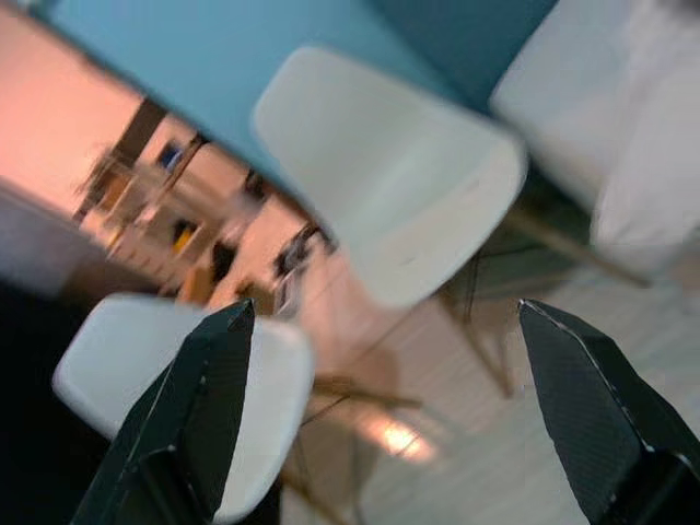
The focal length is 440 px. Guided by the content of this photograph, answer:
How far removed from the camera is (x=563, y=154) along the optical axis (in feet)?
2.659

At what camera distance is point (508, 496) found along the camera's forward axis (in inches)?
33.93

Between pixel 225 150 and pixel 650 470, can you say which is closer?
pixel 650 470

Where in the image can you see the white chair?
[405, 186]

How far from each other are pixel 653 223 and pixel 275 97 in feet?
2.578

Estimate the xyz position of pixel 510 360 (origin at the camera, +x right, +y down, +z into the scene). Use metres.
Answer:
(0.390, 0.251, 1.078)

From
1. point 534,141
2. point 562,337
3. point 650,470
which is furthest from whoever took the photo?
point 534,141

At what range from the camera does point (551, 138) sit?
32.12 inches

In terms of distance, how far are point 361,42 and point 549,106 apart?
384 mm

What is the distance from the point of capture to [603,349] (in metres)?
0.085

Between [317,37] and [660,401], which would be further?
[317,37]

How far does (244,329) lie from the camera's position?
103 millimetres

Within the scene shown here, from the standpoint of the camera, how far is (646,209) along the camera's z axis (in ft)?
1.493

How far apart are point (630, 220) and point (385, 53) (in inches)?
23.83

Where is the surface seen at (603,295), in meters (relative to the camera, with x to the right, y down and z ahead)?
(0.559, 0.085, 0.976)

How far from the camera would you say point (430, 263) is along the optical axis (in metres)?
0.896

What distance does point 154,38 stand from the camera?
924 millimetres

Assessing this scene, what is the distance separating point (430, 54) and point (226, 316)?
91.9 centimetres
